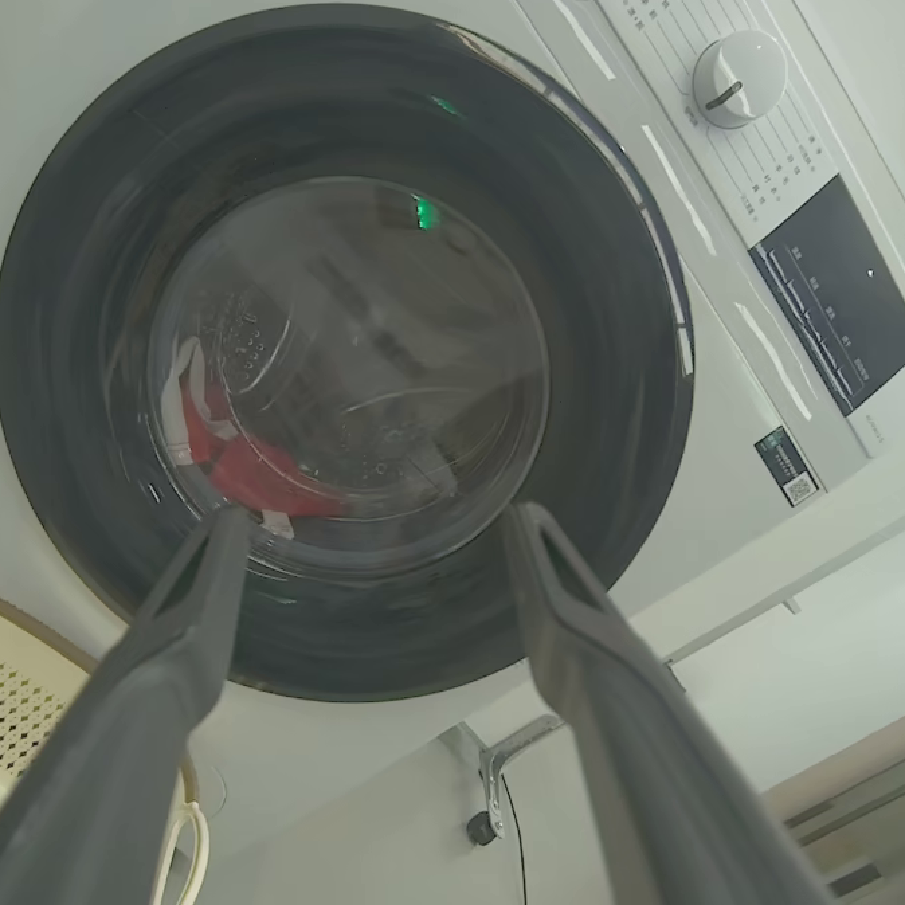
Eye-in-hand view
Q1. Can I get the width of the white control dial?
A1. Approximately 5.2 cm.

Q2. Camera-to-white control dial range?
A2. Its depth is about 32.0 cm.

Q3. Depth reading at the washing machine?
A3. Roughly 38.7 cm from the viewpoint.

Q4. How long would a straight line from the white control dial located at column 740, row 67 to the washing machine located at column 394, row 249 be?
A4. They're about 19.5 cm apart.

